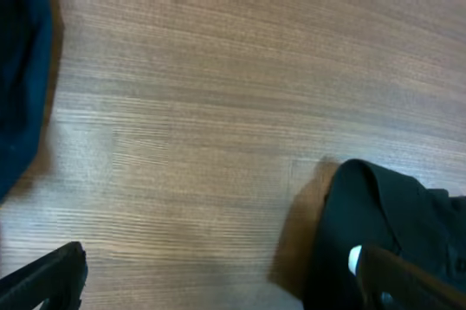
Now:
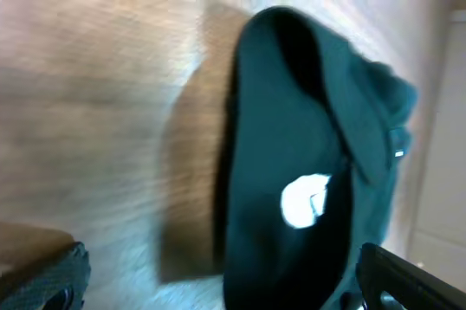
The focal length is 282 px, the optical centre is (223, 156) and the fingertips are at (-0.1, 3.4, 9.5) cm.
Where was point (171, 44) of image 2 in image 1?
[295, 176]
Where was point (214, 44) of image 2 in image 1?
[322, 176]
